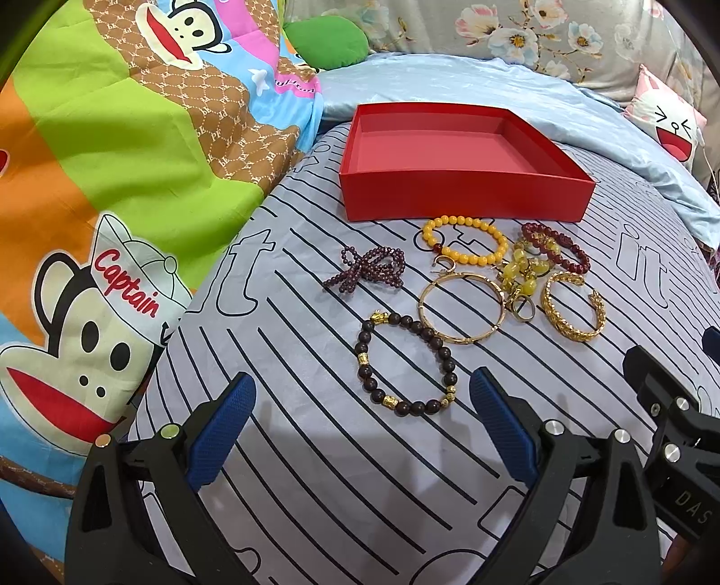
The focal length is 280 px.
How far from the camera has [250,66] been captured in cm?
32.8

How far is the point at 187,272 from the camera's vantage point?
0.245 meters

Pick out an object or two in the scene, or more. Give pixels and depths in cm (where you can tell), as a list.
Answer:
- gold cuff (572, 333): 15.0 cm
- gold ring (522, 308)
- dark red bead bracelet (581, 263)
- purple bead bow (365, 270): 20.1 cm
- empty red box (464, 194): 21.5 cm
- bright cartoon-monkey blanket (90, 180)

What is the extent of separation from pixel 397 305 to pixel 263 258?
12.1 cm

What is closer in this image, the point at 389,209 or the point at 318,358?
the point at 318,358

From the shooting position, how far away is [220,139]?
28.1 cm

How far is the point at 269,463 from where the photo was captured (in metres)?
0.129

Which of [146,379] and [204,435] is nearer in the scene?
[204,435]

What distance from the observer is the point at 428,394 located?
0.147m

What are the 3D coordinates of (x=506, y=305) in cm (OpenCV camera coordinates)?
(10.2, 0.9, 17.5)

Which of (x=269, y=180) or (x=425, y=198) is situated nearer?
(x=425, y=198)

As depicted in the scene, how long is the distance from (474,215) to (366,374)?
17.3 cm

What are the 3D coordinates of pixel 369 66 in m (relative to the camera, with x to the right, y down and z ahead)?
(0.033, -0.770, 0.711)

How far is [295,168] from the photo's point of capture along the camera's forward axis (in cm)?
32.9

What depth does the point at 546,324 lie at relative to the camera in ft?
0.530

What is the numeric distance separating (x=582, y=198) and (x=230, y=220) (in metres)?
0.365

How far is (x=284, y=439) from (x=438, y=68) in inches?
40.17

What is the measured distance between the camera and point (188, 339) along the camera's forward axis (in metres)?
0.184
